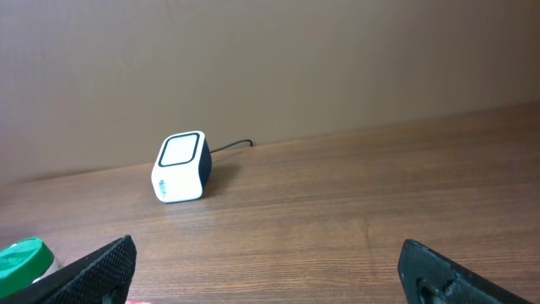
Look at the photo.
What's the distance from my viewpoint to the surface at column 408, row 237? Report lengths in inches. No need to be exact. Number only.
12
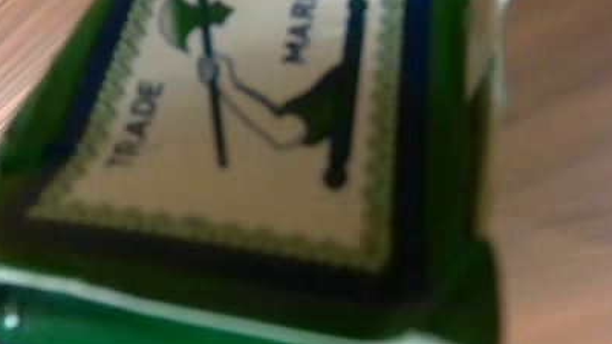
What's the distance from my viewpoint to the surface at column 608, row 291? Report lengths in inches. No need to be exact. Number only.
5
